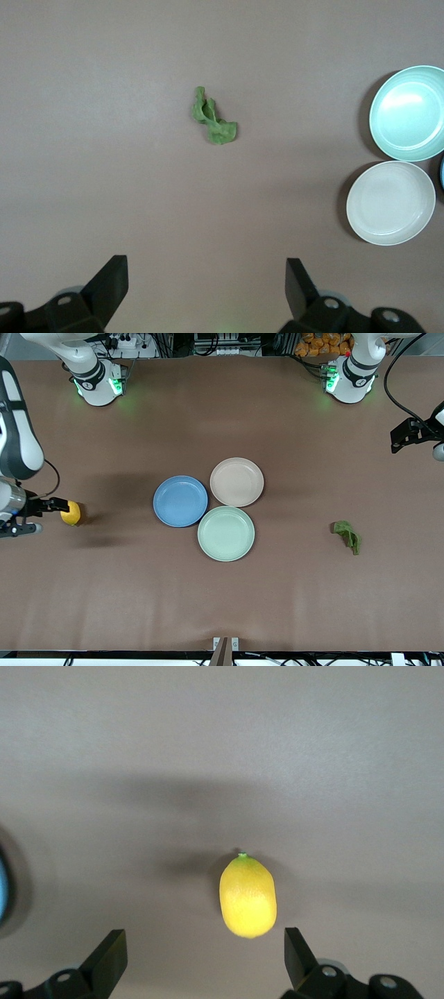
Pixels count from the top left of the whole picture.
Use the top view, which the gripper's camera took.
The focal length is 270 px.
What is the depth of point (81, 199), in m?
0.622
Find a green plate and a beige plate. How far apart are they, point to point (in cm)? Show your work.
Green plate: at (410, 112), depth ≈ 57.6 cm
Beige plate: at (390, 203), depth ≈ 61.2 cm
Difference in the image plane ≈ 20.1 cm
Depth difference = 61.2 - 57.6 = 3.6 cm
Total distance = √(difference in the image plane² + depth difference²) = √(20.1² + 3.6²) = 20.4 cm
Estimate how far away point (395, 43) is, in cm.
55.9
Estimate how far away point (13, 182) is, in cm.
61.5
